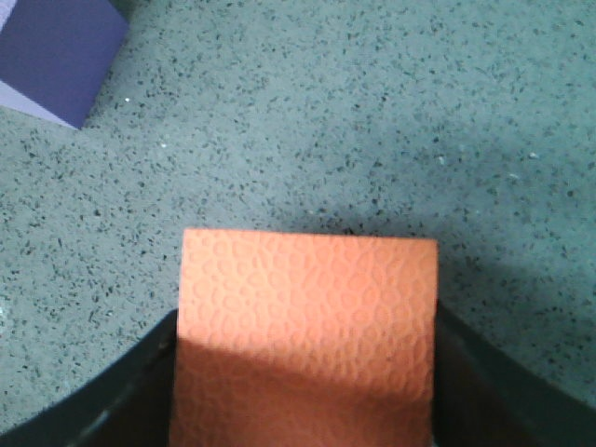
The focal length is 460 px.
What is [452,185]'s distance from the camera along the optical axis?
0.19 meters

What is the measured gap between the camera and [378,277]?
0.10 metres

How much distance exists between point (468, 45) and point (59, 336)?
0.717 ft

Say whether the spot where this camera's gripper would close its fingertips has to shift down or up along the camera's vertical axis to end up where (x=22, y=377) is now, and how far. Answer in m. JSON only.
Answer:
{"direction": "down", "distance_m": 0.039}

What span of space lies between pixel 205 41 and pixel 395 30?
0.295ft

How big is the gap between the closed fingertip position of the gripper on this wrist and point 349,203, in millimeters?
87

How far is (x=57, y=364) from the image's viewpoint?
198 mm

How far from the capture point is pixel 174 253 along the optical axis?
0.20 meters

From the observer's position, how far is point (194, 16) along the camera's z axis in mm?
227

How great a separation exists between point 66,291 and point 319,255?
0.15m

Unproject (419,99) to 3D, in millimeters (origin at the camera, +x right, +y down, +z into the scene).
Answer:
(54, -49, 199)

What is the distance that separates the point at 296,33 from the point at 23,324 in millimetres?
180

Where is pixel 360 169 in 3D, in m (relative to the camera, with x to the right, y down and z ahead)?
(0.028, -0.018, 0.196)

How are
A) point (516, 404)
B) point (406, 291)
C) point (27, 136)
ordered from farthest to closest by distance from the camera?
point (27, 136) → point (406, 291) → point (516, 404)

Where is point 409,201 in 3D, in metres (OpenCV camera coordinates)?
(0.047, -0.005, 0.190)

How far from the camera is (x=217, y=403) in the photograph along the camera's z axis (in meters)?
0.08

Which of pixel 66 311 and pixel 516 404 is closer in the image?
pixel 516 404

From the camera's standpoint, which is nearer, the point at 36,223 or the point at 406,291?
the point at 406,291

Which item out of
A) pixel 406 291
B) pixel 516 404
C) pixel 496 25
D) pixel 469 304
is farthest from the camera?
pixel 496 25

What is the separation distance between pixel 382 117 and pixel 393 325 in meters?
0.12

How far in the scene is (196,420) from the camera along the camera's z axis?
2.68 inches

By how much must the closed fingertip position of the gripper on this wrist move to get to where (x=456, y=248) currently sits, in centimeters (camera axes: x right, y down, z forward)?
(6.1, -1.8, 6.6)

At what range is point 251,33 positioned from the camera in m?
0.22

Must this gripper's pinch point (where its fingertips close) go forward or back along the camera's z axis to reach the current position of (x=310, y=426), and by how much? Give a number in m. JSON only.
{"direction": "back", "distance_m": 0.024}

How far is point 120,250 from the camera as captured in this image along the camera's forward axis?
20.6 centimetres

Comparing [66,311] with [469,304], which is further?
[66,311]
